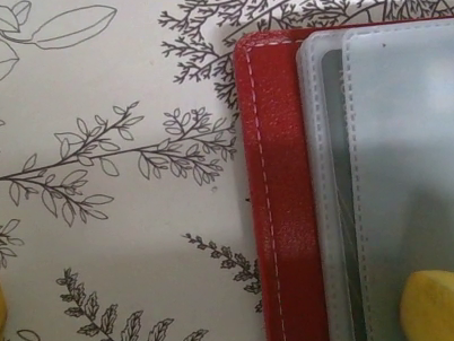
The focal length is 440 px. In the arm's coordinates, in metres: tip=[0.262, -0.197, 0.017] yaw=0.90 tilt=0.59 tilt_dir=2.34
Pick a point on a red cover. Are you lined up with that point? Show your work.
Red cover: pixel (267, 71)
Going straight down, the gripper lands at: (217, 284)
Error right in the image: about 0.010 m
Error up in the image: about 0.046 m
Image right, in the arm's axes = (cos(yaw), sin(yaw)) = (cos(0.90), sin(0.90)) = (0.622, 0.783)
Image up, in the arm's axes = (-sin(yaw), cos(yaw)) = (-0.783, 0.622)
Move = error right * image right + error up * image up = 0.010 * (0.622, 0.783) + 0.046 * (-0.783, 0.622) = (-0.030, 0.036) m
Target = tip + move = (0.262, -0.197) + (-0.030, 0.036) = (0.232, -0.161) m
Length of the move = sqrt((-0.030)^2 + 0.036^2) = 0.047 m
Lined up (within 0.02 m)? 0.047 >= 0.02, so no
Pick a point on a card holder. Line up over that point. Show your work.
Card holder: pixel (437, 120)
Going straight down, the gripper lands at: (217, 284)
Error right in the image: about 0.047 m
Error up in the image: about 0.034 m
Image right, in the arm's axes = (cos(yaw), sin(yaw)) = (cos(0.90), sin(0.90)) = (0.622, 0.783)
Image up, in the arm's axes = (-sin(yaw), cos(yaw)) = (-0.783, 0.622)
Move = error right * image right + error up * image up = 0.047 * (0.622, 0.783) + 0.034 * (-0.783, 0.622) = (0.003, 0.058) m
Target = tip + move = (0.262, -0.197) + (0.003, 0.058) = (0.265, -0.139) m
Length of the move = sqrt(0.003^2 + 0.058^2) = 0.058 m
Already lined up (within 0.02 m)? 0.058 >= 0.02, so no
